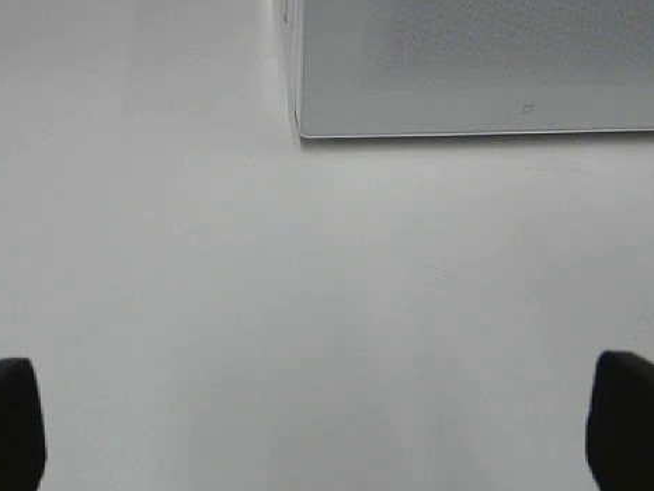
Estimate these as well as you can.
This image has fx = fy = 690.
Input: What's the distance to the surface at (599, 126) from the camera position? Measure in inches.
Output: 20.5
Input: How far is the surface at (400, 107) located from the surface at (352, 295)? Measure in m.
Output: 0.147
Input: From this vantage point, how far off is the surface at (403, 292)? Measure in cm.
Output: 43.5
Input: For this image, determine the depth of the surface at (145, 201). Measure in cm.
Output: 48.4
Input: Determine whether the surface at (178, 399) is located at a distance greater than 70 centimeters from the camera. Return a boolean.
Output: false
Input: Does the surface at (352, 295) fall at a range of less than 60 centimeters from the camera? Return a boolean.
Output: true
